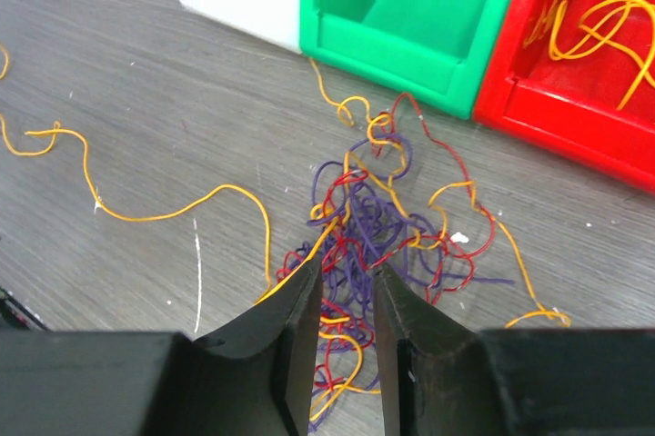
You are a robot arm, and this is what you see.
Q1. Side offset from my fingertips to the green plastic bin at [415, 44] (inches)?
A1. 1.5 in right

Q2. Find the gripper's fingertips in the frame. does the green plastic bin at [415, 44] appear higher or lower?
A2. higher

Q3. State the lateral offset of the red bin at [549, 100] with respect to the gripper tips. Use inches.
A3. 3.8 in right

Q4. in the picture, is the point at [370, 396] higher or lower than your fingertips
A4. lower

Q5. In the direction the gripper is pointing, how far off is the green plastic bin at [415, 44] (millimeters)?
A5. 131 mm

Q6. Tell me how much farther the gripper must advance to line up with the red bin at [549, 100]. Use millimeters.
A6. 81 mm

